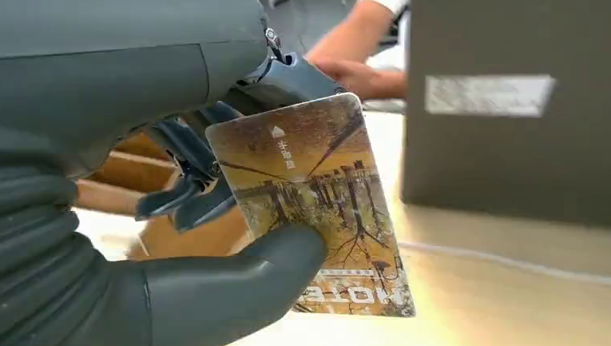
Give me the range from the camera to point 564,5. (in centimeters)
16

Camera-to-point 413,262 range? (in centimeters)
28

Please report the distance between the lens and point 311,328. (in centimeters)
24

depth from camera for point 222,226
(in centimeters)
29

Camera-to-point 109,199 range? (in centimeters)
24

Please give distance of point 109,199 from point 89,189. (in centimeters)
2

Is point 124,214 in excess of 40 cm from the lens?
No

